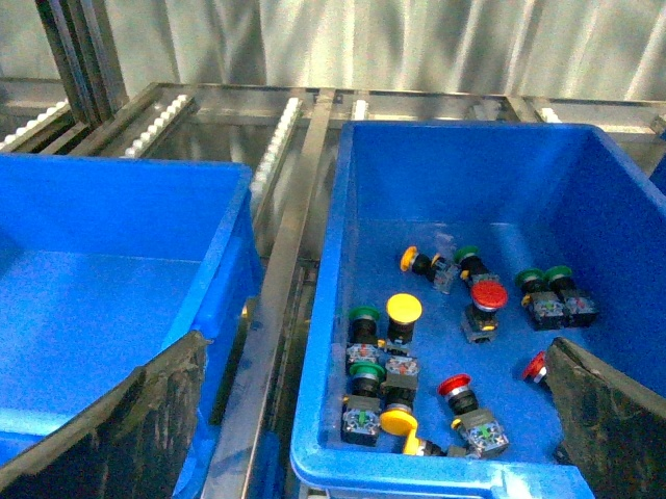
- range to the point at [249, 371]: 0.395 m
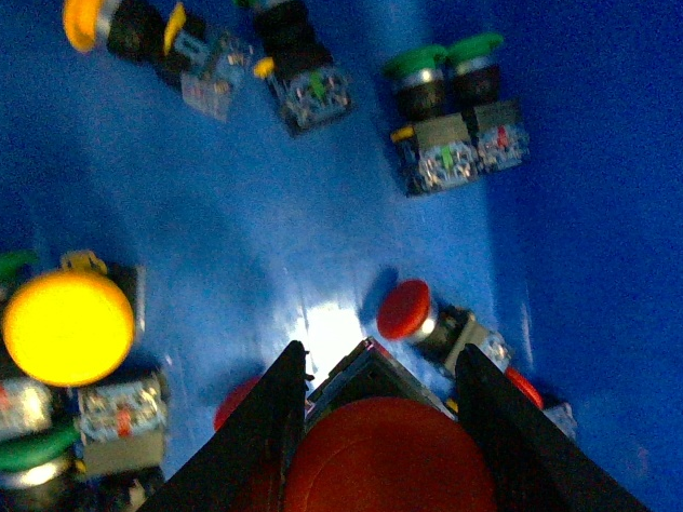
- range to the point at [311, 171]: 0.238 m
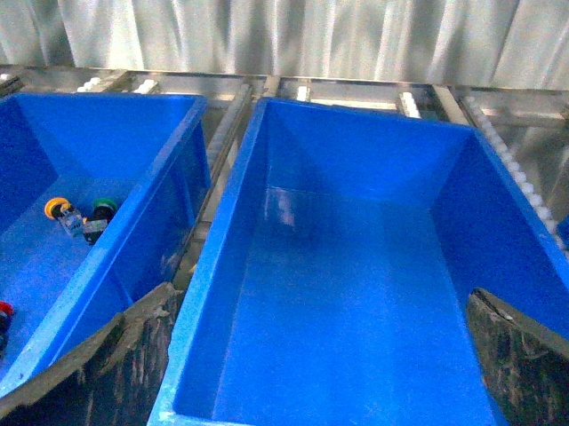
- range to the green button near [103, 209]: 0.581 m
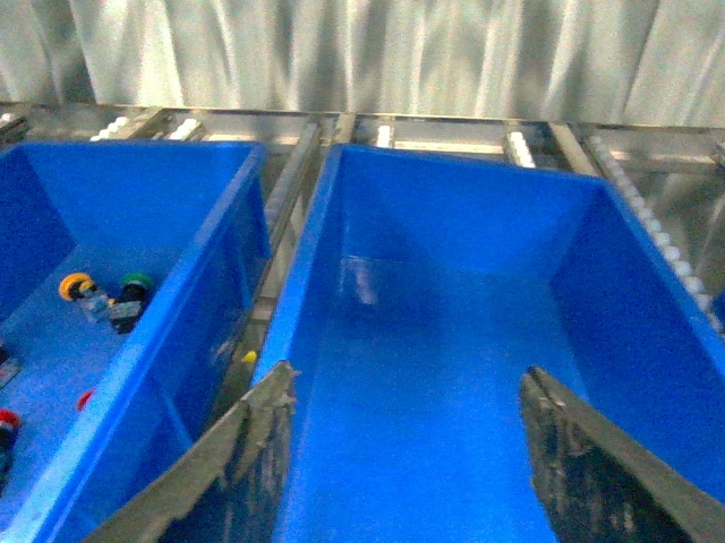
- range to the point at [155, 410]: 0.318 m
